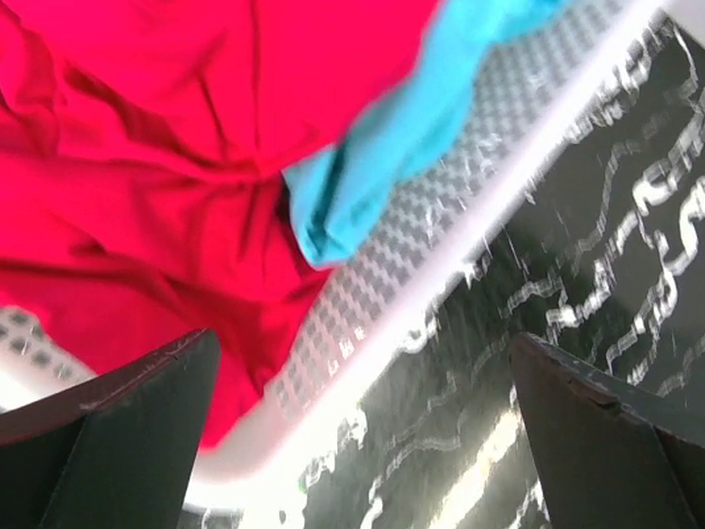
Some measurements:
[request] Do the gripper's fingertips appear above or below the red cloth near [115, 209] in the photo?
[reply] The gripper's fingertips appear below the red cloth near [115, 209] in the photo.
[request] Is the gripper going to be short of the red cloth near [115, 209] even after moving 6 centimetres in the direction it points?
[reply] Yes
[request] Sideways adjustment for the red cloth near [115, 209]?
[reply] Maybe 112 millimetres left.
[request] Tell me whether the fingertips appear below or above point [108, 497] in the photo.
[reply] The fingertips appear above point [108, 497] in the photo.
